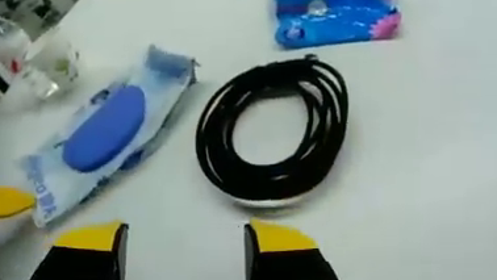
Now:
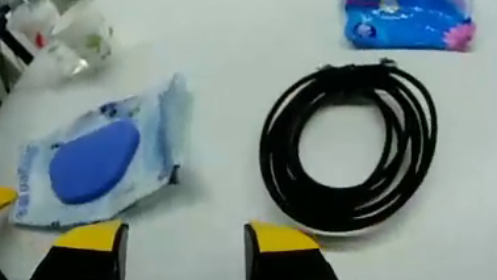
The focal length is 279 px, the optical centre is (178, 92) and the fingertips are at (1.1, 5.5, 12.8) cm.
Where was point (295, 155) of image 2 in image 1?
[229, 144]
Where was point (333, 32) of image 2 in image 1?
[266, 38]
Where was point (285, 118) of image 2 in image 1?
[217, 116]
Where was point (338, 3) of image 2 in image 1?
[268, 12]
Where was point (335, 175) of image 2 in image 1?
[263, 155]
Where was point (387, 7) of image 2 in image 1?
[316, 10]
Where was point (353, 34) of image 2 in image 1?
[282, 38]
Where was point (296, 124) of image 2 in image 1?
[228, 119]
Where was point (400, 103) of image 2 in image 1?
[321, 90]
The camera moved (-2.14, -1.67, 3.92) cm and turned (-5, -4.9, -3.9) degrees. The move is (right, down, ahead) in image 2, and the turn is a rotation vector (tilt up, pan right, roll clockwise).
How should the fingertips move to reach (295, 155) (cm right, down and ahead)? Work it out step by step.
In image 1: (229, 144)
Lens distortion: too large to triangulate
Depth ≈ 16.0 cm
Right of the camera ≈ 7.3 cm
Down from the camera ≈ 4.0 cm
From the fingertips = (right, down, depth) − fingertips = (7.3, 4.0, 16.0) − (1.1, 5.5, 12.8) = (6.2, -1.5, 3.2) cm
Would closing now pinch that exact spot? no
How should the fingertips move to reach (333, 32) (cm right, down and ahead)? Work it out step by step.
In image 1: (266, 38)
Lens distortion: too large to triangulate
Depth ≈ 21.6 cm
Right of the camera ≈ 13.7 cm
Down from the camera ≈ -5.3 cm
From the fingertips = (right, down, depth) − fingertips = (13.7, -5.3, 21.6) − (1.1, 5.5, 12.8) = (12.6, -10.8, 8.8) cm
Would closing now pinch that exact spot? no
